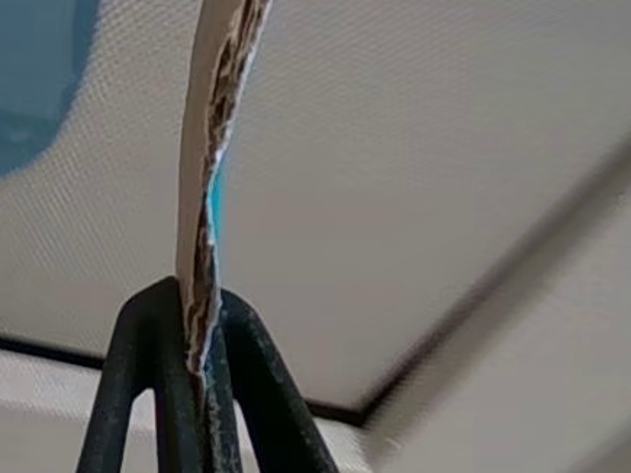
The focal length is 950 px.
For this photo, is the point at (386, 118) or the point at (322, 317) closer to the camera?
point at (386, 118)
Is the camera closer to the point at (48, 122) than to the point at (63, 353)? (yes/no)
yes
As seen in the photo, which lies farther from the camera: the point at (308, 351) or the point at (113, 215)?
point at (308, 351)
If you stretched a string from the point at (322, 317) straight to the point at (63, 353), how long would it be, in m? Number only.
0.066
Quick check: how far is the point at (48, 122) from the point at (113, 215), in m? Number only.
0.029
